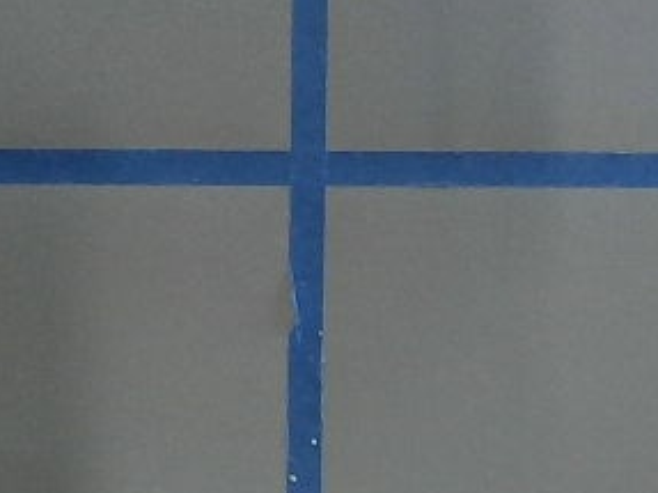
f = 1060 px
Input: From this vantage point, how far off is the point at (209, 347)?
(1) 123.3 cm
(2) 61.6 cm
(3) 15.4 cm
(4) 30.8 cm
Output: (4) 30.8 cm
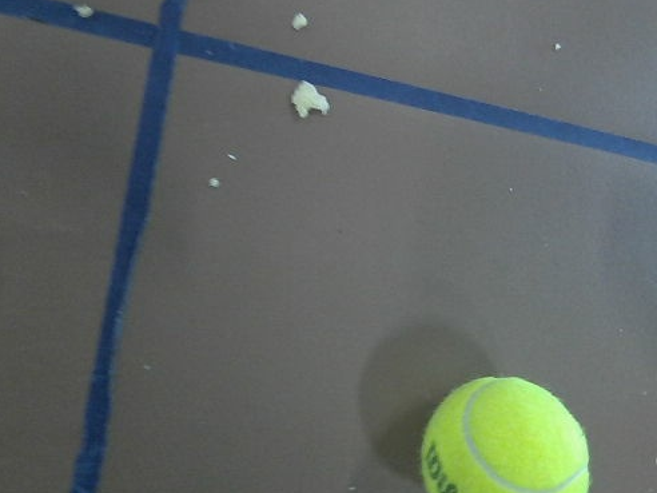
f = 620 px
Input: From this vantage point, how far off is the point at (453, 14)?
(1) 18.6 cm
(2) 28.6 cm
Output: (2) 28.6 cm
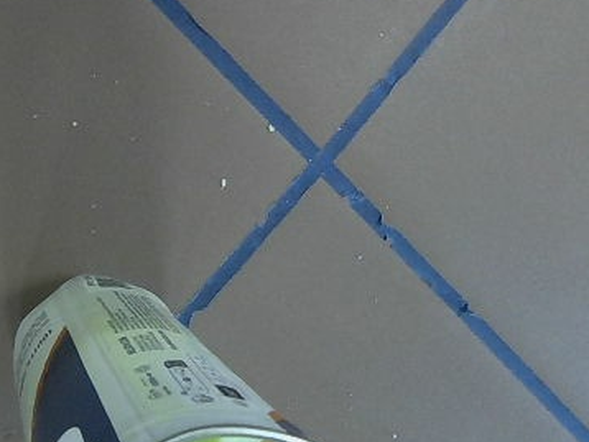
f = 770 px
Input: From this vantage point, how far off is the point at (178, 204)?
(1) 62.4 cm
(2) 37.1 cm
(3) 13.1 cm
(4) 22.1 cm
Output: (2) 37.1 cm
